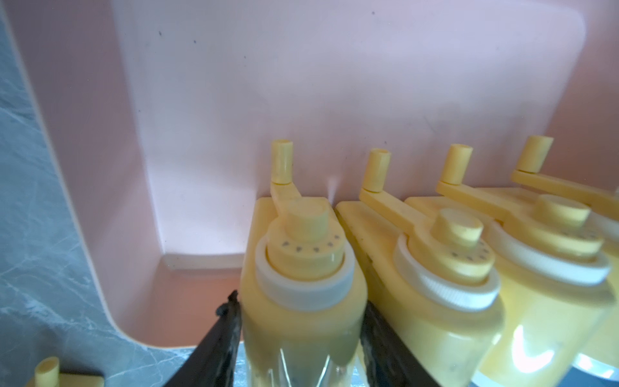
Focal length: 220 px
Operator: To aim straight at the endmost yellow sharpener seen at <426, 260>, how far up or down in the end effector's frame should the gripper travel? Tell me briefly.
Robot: I'd say 1.3 inches up.
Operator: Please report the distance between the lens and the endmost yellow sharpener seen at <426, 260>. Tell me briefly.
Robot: Its depth is about 3.0 inches.
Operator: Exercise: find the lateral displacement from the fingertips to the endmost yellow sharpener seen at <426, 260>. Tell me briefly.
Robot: 1.7 inches right, approximately.
